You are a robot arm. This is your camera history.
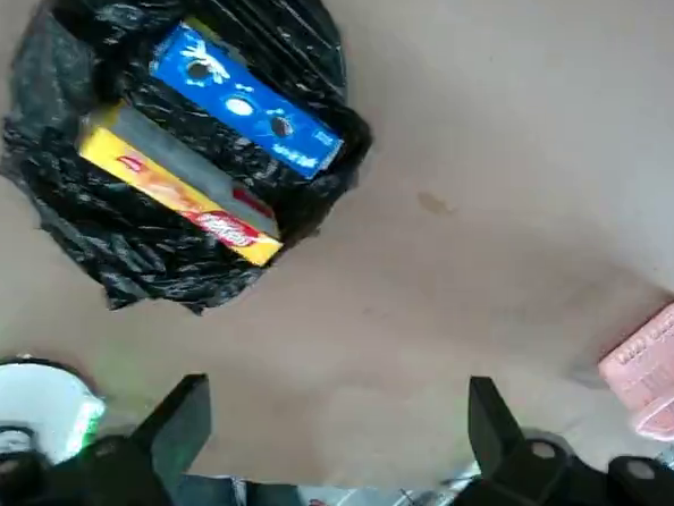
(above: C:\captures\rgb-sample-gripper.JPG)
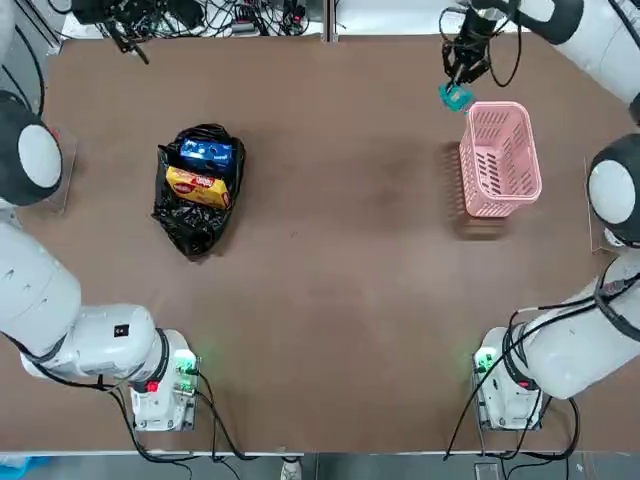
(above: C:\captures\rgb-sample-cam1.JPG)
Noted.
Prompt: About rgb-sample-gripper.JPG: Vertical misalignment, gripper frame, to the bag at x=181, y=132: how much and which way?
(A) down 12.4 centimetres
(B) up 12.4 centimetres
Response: (B) up 12.4 centimetres

